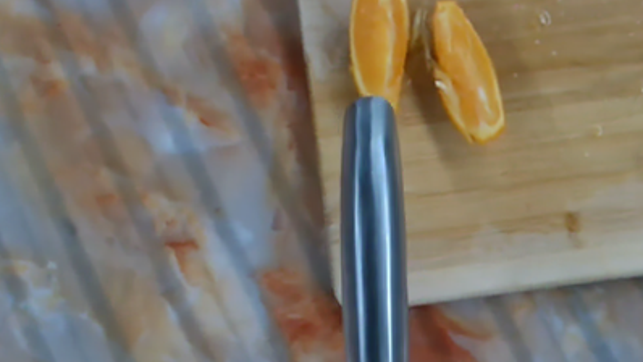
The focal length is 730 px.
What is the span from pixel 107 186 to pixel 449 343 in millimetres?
214

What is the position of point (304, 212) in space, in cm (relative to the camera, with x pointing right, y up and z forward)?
(-1.0, -1.8, 41.9)

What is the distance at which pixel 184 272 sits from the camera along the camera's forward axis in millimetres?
419

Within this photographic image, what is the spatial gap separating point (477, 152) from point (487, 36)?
0.217ft

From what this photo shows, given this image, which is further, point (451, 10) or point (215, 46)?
point (215, 46)

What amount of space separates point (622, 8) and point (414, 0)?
0.117m

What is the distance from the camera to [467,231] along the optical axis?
39.2cm

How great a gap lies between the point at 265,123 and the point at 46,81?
0.129m

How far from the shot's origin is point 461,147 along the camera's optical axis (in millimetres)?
400

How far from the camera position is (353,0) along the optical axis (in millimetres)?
399

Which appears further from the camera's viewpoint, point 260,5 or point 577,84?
point 260,5

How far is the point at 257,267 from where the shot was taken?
416 mm

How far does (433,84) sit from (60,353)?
25.6 cm

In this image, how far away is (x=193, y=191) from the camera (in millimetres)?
426

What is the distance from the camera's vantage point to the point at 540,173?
0.393 m

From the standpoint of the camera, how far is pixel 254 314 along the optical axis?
412mm

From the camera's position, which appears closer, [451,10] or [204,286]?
[451,10]

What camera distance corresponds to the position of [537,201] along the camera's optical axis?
391mm

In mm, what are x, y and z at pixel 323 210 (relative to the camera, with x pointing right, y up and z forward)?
(1, -17, 417)

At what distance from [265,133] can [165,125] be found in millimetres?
58

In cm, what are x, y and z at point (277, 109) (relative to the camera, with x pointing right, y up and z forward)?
(-2.5, 4.1, 43.0)
